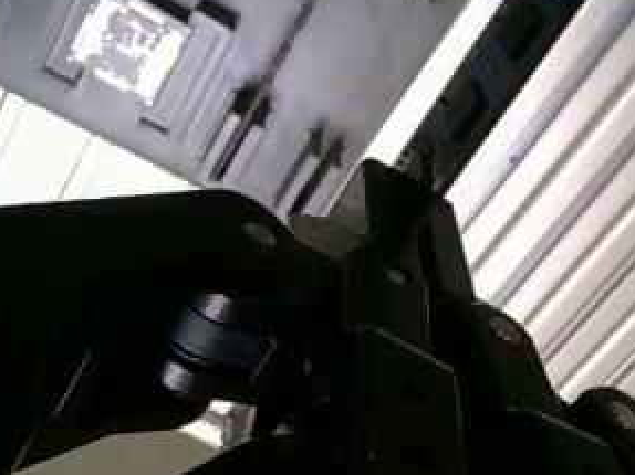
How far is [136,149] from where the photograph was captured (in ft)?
1.240

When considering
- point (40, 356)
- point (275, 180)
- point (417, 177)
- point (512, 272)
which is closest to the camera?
point (40, 356)

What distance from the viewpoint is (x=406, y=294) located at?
4.53 inches

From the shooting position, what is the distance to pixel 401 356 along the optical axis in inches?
3.81

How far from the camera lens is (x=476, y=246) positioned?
40.2cm

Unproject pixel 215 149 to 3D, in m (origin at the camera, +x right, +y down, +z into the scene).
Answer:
(-0.041, -0.036, 0.358)

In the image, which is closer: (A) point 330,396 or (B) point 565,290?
(A) point 330,396

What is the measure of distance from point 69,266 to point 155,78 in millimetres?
274

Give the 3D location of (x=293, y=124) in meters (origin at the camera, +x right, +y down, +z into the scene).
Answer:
(-0.010, -0.047, 0.369)

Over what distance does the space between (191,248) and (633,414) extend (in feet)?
0.206

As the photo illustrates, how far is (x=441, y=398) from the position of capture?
9.3cm

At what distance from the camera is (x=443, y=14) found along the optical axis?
0.346 meters

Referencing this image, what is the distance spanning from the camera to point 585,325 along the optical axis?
1.374 ft

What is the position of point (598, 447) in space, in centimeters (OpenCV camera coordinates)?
(3.1, 2.3, 9.5)

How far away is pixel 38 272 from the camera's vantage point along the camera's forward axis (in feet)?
0.286

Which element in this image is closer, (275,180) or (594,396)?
(594,396)

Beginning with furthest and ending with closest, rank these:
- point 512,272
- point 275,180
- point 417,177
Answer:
1. point 512,272
2. point 275,180
3. point 417,177

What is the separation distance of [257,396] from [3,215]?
0.037m

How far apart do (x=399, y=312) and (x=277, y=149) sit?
0.886 ft

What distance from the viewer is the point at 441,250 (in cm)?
13.7

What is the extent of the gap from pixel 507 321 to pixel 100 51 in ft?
0.860

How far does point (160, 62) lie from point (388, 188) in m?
0.223
